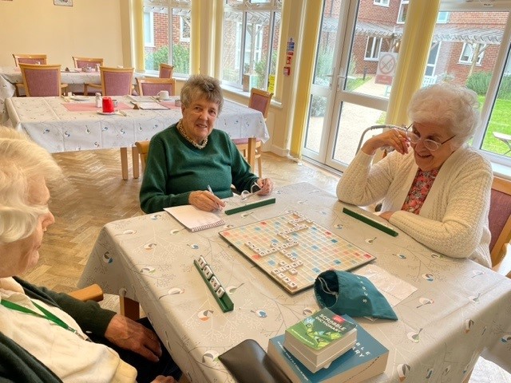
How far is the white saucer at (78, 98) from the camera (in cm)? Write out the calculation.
Edges: (69, 97), (89, 99)
Real size ≈ 18.5 cm
Size in the image = √((89 - 69)² + (99 - 97)²) = 20 px
Focal length ≈ 360 px
Depth = focal length × real size / size in the image = 360 × 18.5 / 20 = 333.0 cm
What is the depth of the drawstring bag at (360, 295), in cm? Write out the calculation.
Edges: (314, 291), (393, 309)
Real size ≈ 20.8 cm
Size in the image = √((393 - 314)² + (309 - 291)²) = 81 px
Depth = focal length × real size / size in the image = 360 × 20.8 / 81 = 92.4 cm
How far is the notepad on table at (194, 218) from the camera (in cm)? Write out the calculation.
Edges: (164, 208), (217, 226)
Real size ≈ 21.0 cm
Size in the image = √((217 - 164)² + (226 - 208)²) = 56 px
Depth = focal length × real size / size in the image = 360 × 21.0 / 56 = 135.0 cm
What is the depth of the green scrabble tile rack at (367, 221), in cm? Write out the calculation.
Edges: (342, 208), (398, 235)
Real size ≈ 24.3 cm
Size in the image = √((398 - 342)² + (235 - 208)²) = 62 px
Depth = focal length × real size / size in the image = 360 × 24.3 / 62 = 141.1 cm
